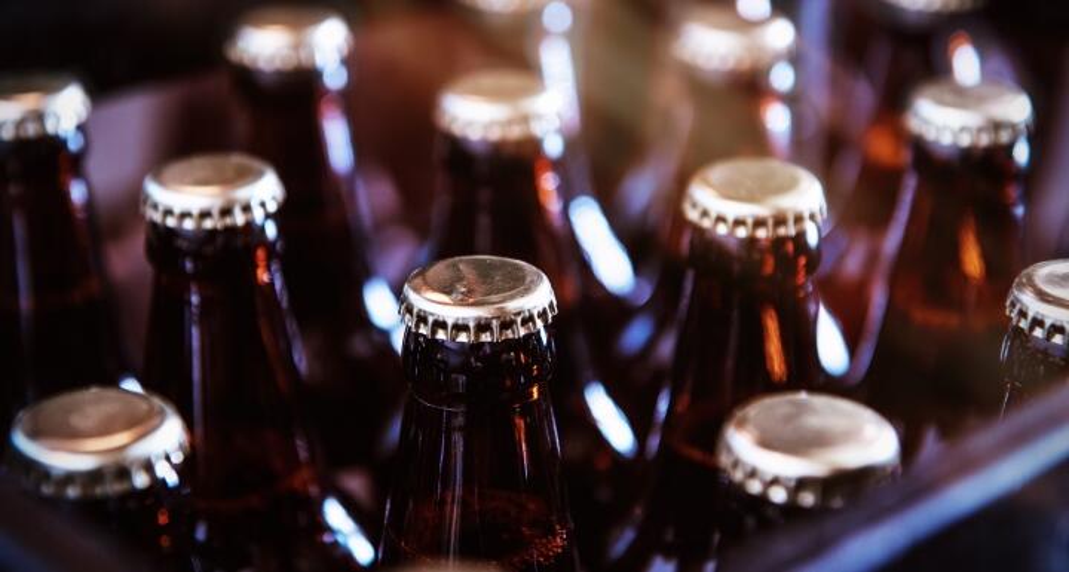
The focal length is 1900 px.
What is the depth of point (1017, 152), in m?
0.44
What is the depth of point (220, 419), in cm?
41.6
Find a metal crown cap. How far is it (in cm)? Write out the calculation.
Pixel: (806, 449)
Endpoints: (717, 447), (898, 450)
Apparent size = √((898 - 717)² + (450 - 447)²) = 181 px
Physical size ≈ 3.2 cm
Depth = focal length · physical size / apparent size = 1900 · 3.2 / 181 = 33.6 cm
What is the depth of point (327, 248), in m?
0.49
